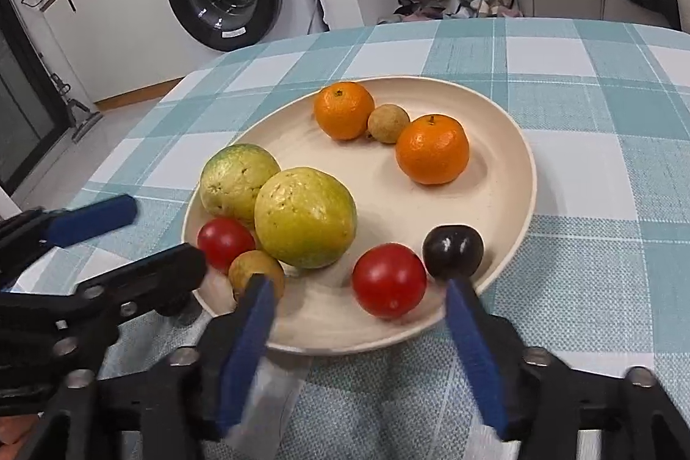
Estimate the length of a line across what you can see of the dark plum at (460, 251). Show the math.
Real span: about 2.6 cm
Edges: (422, 253), (483, 251)
Apparent span = sqrt((483 - 422)^2 + (253 - 251)^2) = 61 px
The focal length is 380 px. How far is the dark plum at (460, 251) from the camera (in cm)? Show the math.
Distance = focal length * real span / apparent span = 380 * 2.6 / 61 = 16.2 cm
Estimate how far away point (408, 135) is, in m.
0.196
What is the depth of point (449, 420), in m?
0.123
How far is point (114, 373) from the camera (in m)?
0.170
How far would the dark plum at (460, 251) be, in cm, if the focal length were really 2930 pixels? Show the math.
Distance = focal length * real span / apparent span = 2930 * 2.6 / 61 = 124.9 cm
